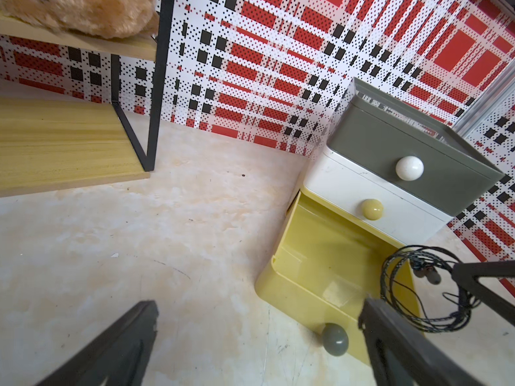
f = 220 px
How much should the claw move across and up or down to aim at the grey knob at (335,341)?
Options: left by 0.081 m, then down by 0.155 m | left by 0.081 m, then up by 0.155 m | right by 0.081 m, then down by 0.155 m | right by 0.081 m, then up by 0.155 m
right by 0.081 m, then down by 0.155 m
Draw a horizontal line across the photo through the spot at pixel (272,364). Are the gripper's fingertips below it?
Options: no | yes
no
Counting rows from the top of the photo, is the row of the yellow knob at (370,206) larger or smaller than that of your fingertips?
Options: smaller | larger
smaller
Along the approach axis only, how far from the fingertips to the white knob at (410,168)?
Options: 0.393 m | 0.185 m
0.185 m
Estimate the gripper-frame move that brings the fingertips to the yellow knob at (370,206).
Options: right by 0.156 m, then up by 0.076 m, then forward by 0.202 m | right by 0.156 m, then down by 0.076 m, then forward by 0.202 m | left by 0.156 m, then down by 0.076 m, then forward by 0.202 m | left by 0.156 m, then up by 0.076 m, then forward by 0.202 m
right by 0.156 m, then down by 0.076 m, then forward by 0.202 m
